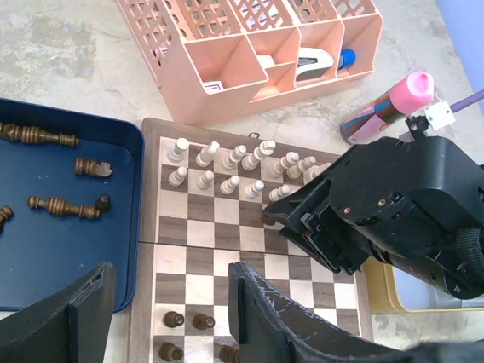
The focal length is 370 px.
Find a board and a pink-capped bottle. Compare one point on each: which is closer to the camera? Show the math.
Board: at (204, 232), depth ≈ 39.2 cm
Pink-capped bottle: at (409, 95), depth ≈ 43.6 cm
Comparison: 39.2 < 43.6
Closer: board
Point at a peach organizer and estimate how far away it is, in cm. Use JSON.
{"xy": [279, 23], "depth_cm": 47.5}
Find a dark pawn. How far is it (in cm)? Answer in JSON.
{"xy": [173, 319], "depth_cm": 33.7}
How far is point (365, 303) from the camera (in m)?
0.44
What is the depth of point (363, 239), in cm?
29.4
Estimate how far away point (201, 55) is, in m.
0.41
